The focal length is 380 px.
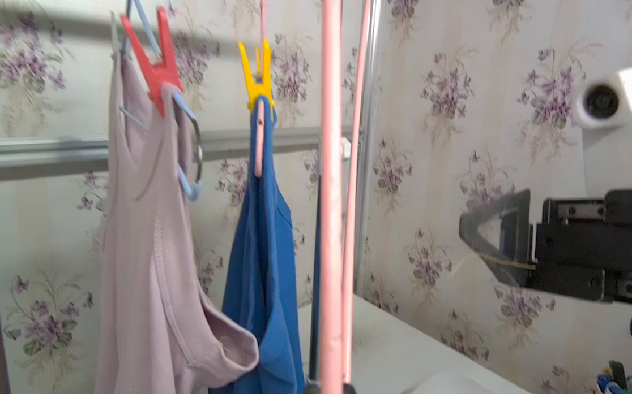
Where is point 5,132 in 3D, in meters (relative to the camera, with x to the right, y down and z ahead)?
(-0.413, -0.082, 0.524)

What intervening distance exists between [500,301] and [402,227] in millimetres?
265

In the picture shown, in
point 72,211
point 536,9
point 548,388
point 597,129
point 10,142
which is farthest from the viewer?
point 548,388

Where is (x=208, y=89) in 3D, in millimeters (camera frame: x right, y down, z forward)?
(-197, -186, 704)

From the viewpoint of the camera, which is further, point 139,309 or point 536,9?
point 536,9

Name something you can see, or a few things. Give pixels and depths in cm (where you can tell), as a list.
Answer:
- yellow clothespin (258,79)
- bare pink hanger (332,147)
- red clothespin (157,69): 21.6 cm

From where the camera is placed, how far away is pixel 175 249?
250mm

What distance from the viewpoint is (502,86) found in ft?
2.38

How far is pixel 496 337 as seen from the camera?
79.4 cm

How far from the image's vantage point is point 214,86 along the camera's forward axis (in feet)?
2.33

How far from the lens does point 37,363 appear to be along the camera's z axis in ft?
1.96

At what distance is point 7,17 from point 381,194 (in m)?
0.76

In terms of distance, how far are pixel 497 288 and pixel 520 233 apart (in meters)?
0.60

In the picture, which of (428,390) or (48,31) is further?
(428,390)

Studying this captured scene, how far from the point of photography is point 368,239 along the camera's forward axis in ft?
3.35

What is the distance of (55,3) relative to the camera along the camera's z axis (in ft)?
1.74

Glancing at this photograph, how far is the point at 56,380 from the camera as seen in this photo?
0.62 meters

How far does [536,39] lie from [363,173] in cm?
46.8
